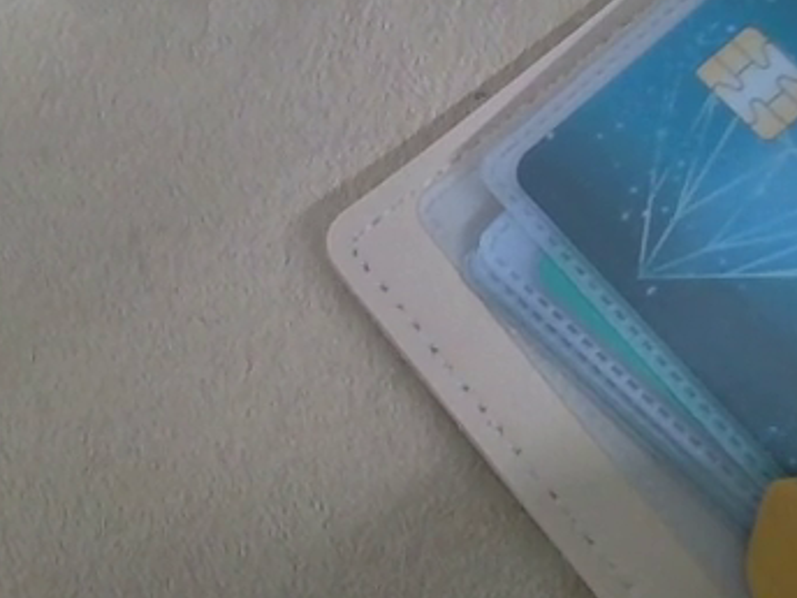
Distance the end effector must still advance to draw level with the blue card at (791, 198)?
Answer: Roughly 0.017 m.
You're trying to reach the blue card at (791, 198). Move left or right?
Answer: My answer: right.
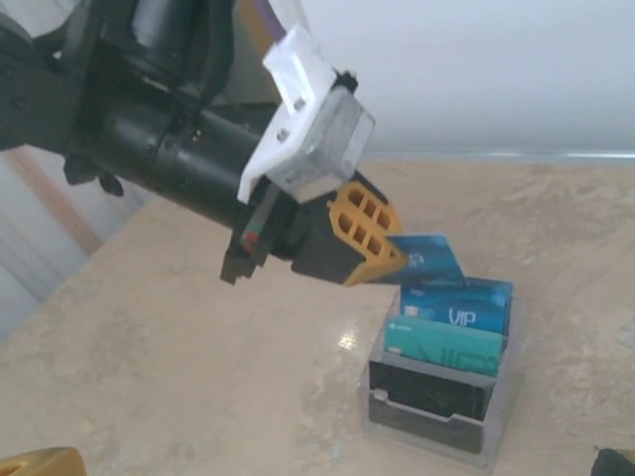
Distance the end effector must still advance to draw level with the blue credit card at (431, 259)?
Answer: Roughly 0.234 m.
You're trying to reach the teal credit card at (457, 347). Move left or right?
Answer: My answer: right.
